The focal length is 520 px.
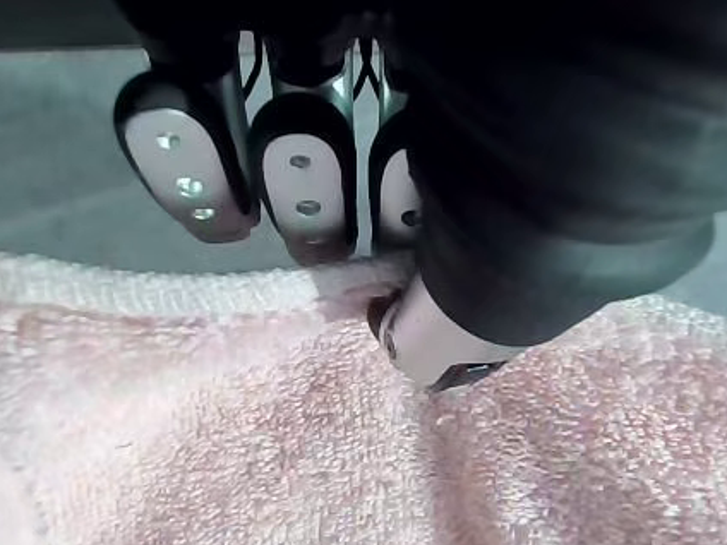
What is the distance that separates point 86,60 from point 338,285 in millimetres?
184

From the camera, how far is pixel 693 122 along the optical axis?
5.1cm

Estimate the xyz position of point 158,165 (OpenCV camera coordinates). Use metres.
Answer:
(-0.037, -0.020, 0.102)

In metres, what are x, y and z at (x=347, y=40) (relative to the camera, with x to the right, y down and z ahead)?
(-0.002, -0.037, 0.084)

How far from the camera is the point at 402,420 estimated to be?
131 millimetres

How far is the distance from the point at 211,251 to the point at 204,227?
5.6 centimetres

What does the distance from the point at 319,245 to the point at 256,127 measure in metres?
0.032

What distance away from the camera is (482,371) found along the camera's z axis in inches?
4.31

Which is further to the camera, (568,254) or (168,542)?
(168,542)

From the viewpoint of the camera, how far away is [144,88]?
0.091 meters

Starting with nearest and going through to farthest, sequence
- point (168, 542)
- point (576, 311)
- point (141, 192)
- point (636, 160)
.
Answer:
point (636, 160) < point (576, 311) < point (168, 542) < point (141, 192)

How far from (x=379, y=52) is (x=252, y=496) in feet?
0.362

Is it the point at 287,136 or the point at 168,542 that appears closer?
the point at 287,136

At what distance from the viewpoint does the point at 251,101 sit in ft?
0.432

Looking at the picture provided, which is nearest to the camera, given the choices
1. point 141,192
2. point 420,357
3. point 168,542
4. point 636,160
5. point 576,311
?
point 636,160

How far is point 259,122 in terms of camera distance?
0.317 feet

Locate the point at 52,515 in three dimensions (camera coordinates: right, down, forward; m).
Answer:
(-0.086, 0.068, 0.156)

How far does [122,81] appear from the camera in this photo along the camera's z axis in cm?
23.3

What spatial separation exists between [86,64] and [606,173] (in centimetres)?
24.3

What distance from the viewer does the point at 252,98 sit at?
0.131 meters

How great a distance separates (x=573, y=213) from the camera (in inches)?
2.44

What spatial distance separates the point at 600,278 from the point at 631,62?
0.030 m

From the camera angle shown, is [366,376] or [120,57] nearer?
[366,376]
